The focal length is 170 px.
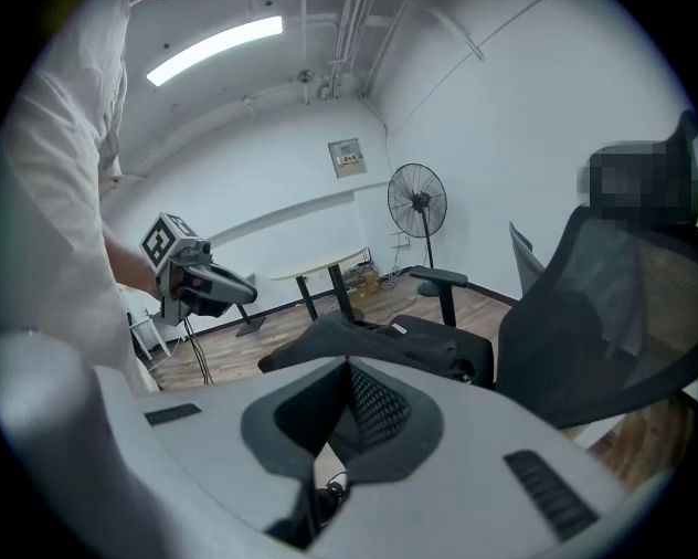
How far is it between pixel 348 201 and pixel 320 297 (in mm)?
1551

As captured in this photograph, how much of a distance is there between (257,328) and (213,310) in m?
2.321

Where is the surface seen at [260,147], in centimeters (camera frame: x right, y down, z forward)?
(-126.7, -185.9, 181.3)

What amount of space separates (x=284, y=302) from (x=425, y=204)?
2384 millimetres

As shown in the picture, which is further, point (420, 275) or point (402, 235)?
point (402, 235)

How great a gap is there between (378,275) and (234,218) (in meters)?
2.295

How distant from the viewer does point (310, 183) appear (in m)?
2.116

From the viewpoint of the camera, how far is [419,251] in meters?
2.454

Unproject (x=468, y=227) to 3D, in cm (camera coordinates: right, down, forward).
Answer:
(120.5, -52.5, 141.2)

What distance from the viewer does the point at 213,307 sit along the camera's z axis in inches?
9.14

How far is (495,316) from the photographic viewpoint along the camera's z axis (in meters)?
1.133

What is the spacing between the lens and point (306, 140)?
6.275ft

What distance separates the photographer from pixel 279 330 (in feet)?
6.619

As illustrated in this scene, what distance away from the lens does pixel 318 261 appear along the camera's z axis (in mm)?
1431

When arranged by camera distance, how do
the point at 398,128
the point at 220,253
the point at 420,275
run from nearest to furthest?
the point at 420,275
the point at 398,128
the point at 220,253

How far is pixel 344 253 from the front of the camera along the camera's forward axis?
139.6cm

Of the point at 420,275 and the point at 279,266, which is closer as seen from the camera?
the point at 420,275
